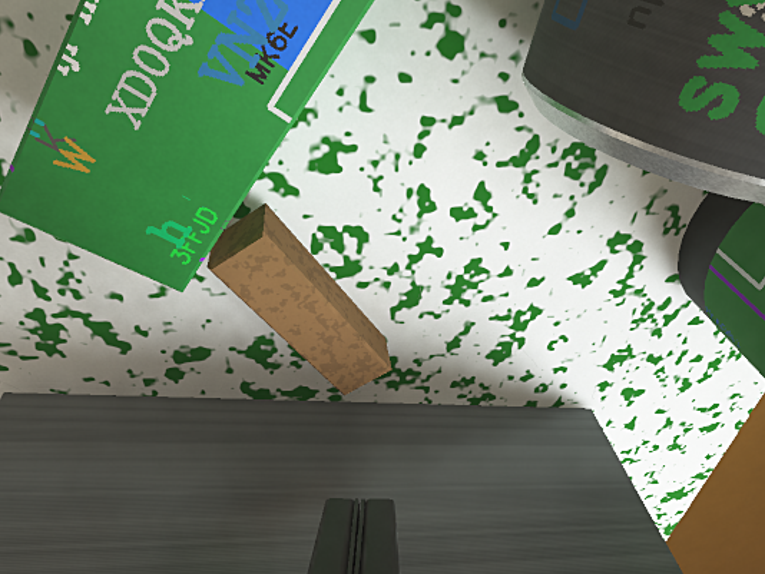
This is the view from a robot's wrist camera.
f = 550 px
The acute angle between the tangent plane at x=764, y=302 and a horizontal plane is 90°.
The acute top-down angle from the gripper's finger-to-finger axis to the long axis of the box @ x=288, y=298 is 59°.
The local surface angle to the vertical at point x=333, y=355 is 90°.
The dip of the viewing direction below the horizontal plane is 54°.
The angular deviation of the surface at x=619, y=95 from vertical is 33°.
